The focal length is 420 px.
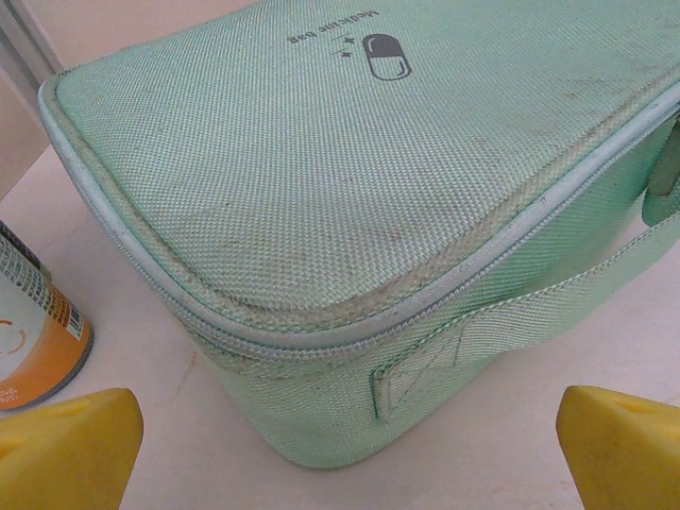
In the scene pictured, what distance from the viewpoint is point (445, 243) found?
0.329 ft

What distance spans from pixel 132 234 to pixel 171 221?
0.01 m

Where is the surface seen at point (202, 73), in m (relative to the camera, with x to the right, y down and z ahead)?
(-0.061, -0.080, 0.184)

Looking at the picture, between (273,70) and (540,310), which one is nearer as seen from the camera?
(540,310)

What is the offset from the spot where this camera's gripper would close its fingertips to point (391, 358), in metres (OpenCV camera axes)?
(0.012, -0.008, 0.016)

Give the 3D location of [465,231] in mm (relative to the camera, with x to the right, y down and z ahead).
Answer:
(31, -6, 102)

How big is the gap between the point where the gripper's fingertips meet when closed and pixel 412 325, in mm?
24

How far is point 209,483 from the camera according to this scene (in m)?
0.15

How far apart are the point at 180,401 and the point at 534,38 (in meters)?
0.21

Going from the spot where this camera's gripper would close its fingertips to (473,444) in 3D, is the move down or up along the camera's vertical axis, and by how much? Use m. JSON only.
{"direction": "down", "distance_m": 0.035}

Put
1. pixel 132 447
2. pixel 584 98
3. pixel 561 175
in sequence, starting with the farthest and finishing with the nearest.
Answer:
pixel 584 98 → pixel 561 175 → pixel 132 447

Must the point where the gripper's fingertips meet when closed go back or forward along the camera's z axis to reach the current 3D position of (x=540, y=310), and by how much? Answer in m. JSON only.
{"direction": "forward", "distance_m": 0.035}

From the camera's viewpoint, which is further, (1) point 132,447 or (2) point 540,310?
(2) point 540,310

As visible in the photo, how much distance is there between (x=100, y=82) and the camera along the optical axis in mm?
191

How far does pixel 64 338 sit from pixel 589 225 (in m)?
0.22

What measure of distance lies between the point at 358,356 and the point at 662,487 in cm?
6.0

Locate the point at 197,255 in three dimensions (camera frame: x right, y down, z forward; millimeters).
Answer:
(-37, 0, 107)

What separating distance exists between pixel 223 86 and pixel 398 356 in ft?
0.43

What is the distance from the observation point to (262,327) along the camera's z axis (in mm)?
90

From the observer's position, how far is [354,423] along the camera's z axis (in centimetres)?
12.7

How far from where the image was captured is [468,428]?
15.5 cm

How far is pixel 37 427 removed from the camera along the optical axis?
0.240 ft

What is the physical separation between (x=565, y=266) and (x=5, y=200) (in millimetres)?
367

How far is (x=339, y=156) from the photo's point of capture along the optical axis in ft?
0.43

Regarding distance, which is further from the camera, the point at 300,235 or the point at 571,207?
the point at 571,207

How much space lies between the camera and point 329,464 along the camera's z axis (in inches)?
5.81

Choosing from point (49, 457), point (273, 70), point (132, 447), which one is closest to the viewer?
point (49, 457)
